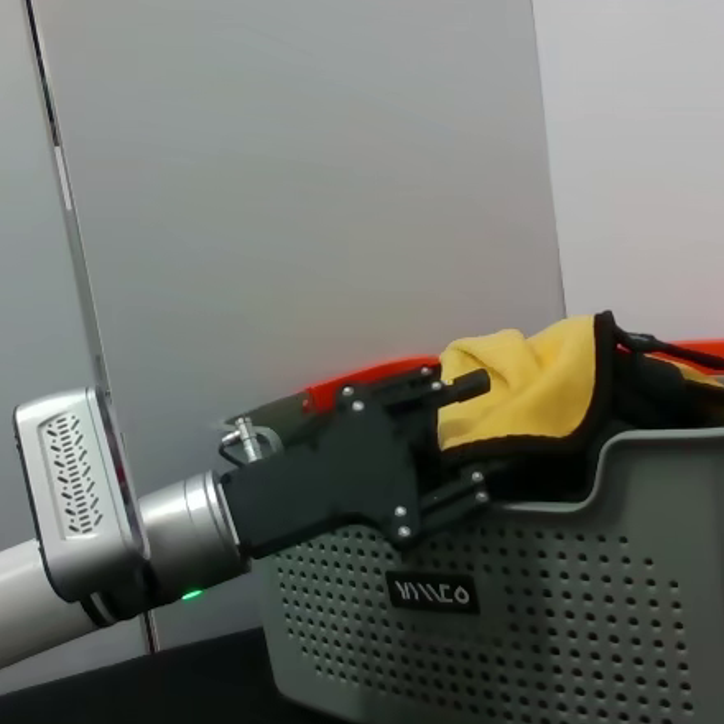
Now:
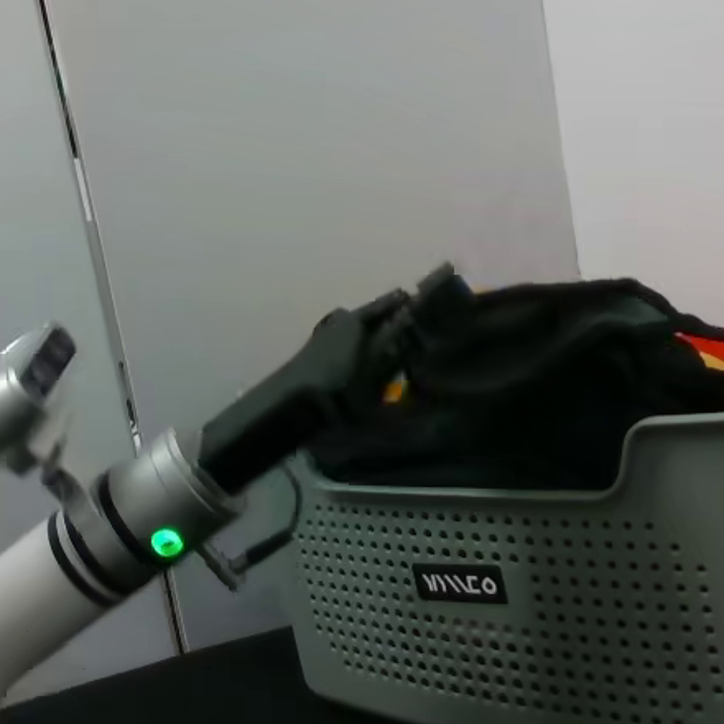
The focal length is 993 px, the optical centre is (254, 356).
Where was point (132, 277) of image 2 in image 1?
[111, 272]
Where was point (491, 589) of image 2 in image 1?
[463, 599]
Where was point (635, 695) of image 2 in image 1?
[605, 708]
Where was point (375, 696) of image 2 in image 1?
[345, 702]
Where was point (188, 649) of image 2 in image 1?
[159, 647]
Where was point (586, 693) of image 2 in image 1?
[555, 705]
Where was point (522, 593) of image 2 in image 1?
[494, 603]
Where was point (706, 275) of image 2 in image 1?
[688, 286]
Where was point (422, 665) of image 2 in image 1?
[392, 673]
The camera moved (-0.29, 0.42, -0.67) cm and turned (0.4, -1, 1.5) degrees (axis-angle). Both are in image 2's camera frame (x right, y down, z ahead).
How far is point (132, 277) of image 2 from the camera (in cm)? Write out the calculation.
Same point in image 1: (111, 272)
Lens distortion: small
Corrected for the turn = (111, 272) rotated by (-0.4, 1, -1.5) degrees = (127, 283)
Disparity in y = 283 − 277 = 6 px, too small to triangulate
Estimated depth ≈ 75.7 cm
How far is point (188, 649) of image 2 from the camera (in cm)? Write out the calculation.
Same point in image 1: (159, 647)
Lens distortion: small
Corrected for the turn = (159, 647) rotated by (-0.4, 1, -1.5) degrees = (184, 656)
Disparity in y = 656 − 649 = 7 px, too small to triangulate
Estimated depth ≈ 76.2 cm
